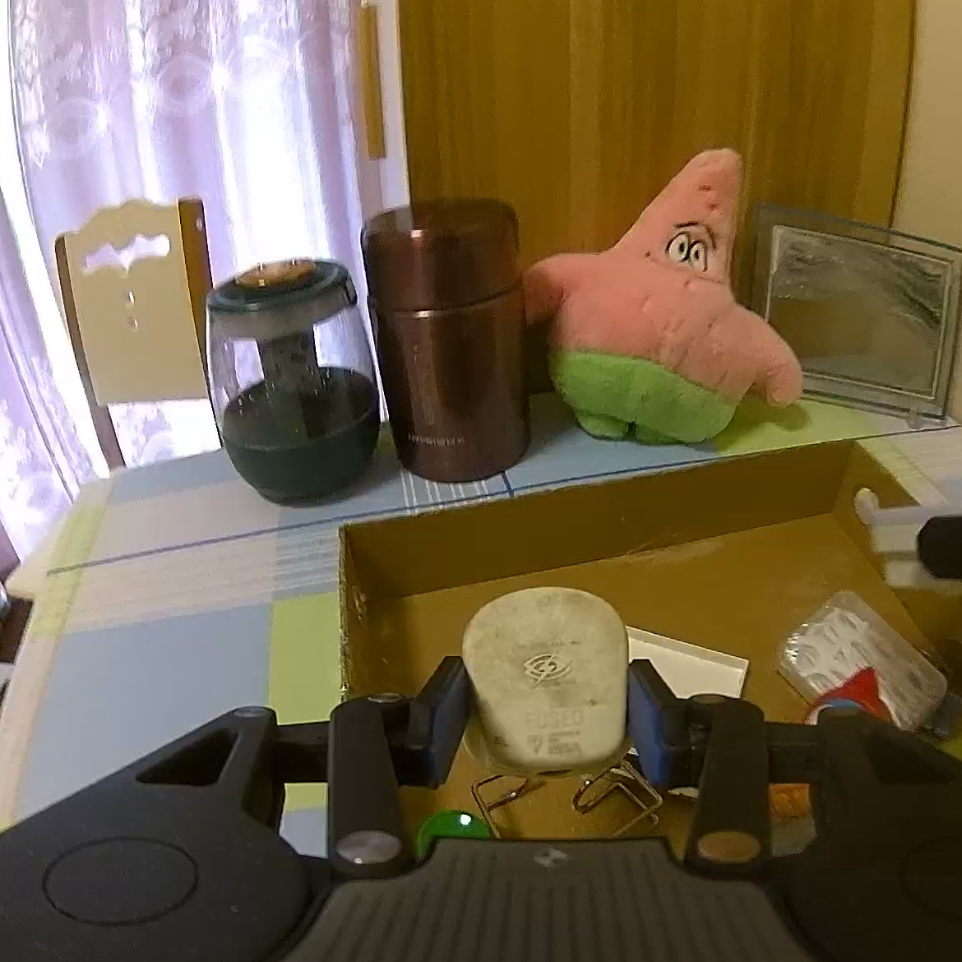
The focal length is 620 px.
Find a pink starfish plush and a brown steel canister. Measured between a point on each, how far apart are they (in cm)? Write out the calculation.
Pink starfish plush: at (655, 347), depth ≈ 41.6 cm
Brown steel canister: at (441, 261), depth ≈ 36.2 cm
Difference across the image ≈ 15.0 cm
Depth difference = 41.6 − 36.2 = 5.4 cm
Total distance = √(difference across the image² + depth difference²) = √(15.0² + 5.4²) = 15.9 cm
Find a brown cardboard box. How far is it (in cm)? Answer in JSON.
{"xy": [719, 554], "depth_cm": 39.1}
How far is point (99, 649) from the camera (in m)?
0.32
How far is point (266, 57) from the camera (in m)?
0.87
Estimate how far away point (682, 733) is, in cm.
10.4
